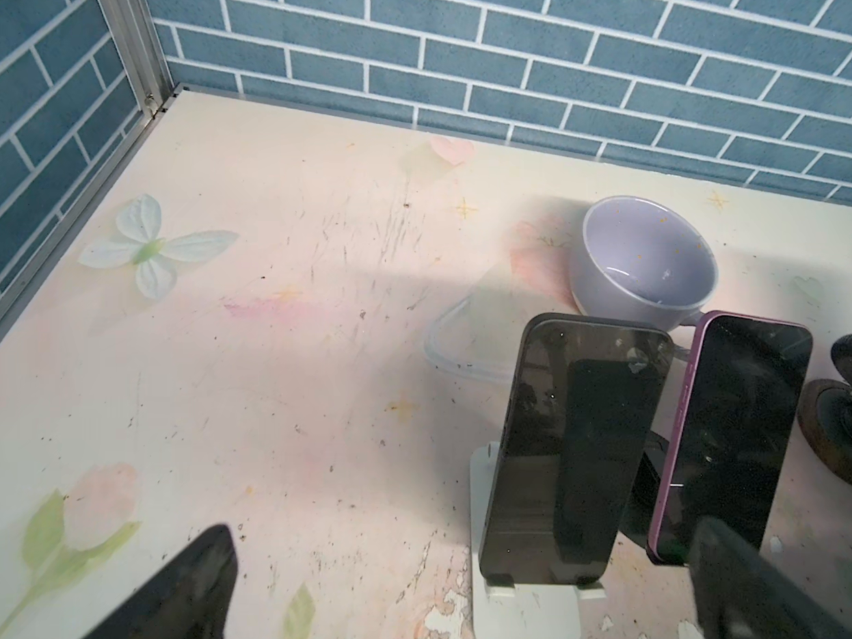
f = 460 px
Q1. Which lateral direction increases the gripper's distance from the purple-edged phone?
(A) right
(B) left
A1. (B)

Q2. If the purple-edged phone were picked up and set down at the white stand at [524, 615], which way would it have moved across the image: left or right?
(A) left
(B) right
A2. (A)

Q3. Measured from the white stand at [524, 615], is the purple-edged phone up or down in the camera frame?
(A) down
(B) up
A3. (B)

